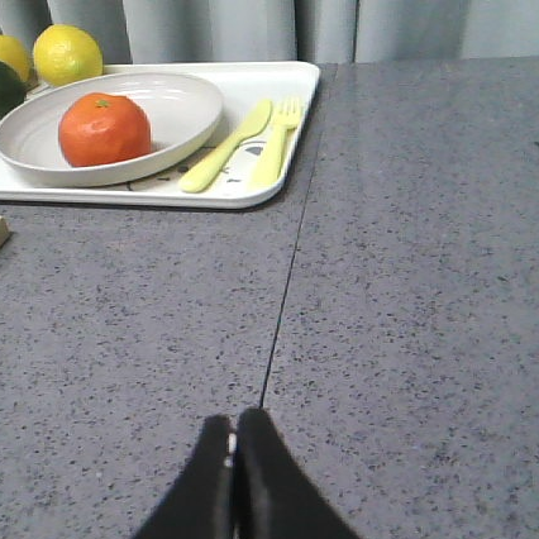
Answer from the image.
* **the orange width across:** 6.8 cm
